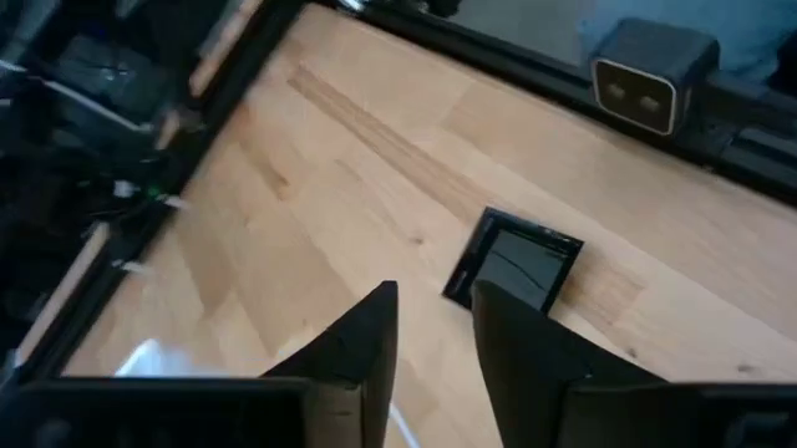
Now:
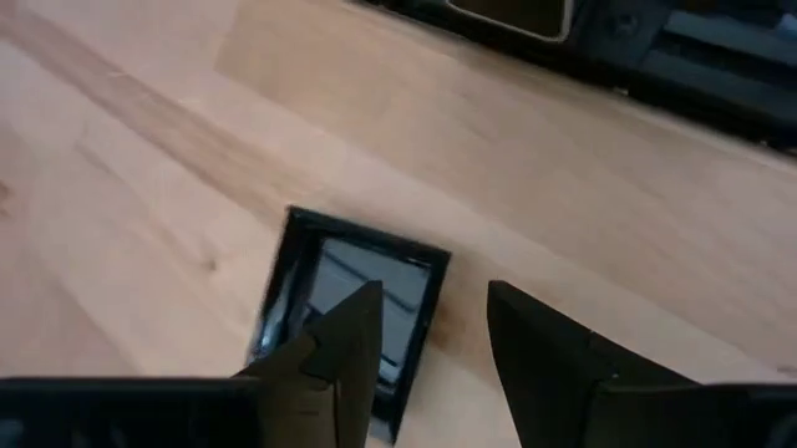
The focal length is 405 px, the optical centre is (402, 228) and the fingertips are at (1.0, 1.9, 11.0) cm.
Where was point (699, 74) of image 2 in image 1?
[760, 163]
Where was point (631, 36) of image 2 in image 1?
[715, 137]
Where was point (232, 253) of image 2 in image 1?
[435, 235]
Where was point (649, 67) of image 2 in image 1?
[726, 156]
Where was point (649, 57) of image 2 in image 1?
[727, 150]
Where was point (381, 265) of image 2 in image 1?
[535, 249]
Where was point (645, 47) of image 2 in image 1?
[725, 144]
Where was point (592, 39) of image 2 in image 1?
[686, 135]
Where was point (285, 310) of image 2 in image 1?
[469, 271]
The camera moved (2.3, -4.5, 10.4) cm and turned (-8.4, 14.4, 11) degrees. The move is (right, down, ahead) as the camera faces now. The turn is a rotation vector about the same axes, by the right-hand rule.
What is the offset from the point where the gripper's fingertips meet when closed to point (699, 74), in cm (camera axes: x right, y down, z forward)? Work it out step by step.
Match in image 1: (760, 163)
Lens distortion: small
Without the rotation = (760, 163) rotated by (8.4, -14.4, -11) degrees = (599, 65)
Disparity in x = 599 − 699 = -100 px
Pixels from centre = 599 − 402 = 197 px
Depth = (focal length × move right − pixels from centre × move ahead) / disparity = (405 × 2.3 − 197 × 10.4) / (-100) = (931.5 − 2048.8) / (-100) = -1117.3 / (-100) = 11.2 cm
Right of the camera = (x − centre x) × depth / focal length = (699 − 402) × 11.2 / 405 = 8.2 cm
Down from the camera = (y − centre y) × depth / focal length = (74 − 228) × 11.2 / 405 = -4.3 cm
From the fingertips = (right, down, depth) − fingertips = (8.2, -4.3, 11.2) − (1.0, 1.9, 11.0) = (7.2, -6.2, 0.2) cm
Between the fingers? no
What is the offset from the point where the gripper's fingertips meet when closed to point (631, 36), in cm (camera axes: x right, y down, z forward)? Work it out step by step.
Match in image 1: (715, 137)
Lens distortion: small
Without the rotation = (715, 137) rotated by (8.4, -14.4, -11) degrees = (563, 45)
Disparity in x = 563 − 631 = -68 px
Pixels from centre = 563 − 402 = 161 px
Depth = (focal length × move right − pixels from centre × move ahead) / disparity = (405 × 2.3 − 161 × 10.4) / (-68) = (931.5 − 1674.4) / (-68) = -742.9 / (-68) = 10.9 cm
Right of the camera = (x − centre x) × depth / focal length = (631 − 402) × 10.9 / 405 = 6.2 cm
Down from the camera = (y − centre y) × depth / focal length = (36 − 228) × 10.9 / 405 = -5.2 cm
From the fingertips = (right, down, depth) − fingertips = (6.2, -5.2, 10.9) − (1.0, 1.9, 11.0) = (5.2, -7.1, -0.1) cm
Between the fingers? no
